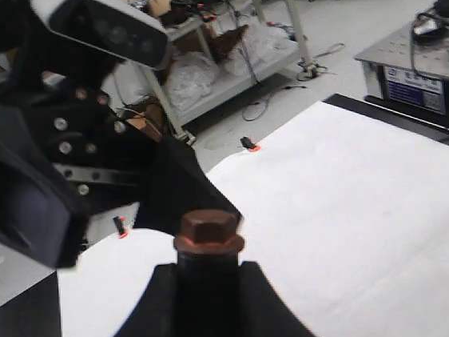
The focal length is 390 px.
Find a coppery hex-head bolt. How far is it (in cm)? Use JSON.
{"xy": [208, 230], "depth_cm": 10.4}
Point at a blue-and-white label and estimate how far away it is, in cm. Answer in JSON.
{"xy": [409, 88], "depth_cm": 66.9}
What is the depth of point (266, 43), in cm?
256.1
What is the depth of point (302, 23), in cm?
330.9
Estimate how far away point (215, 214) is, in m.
0.107
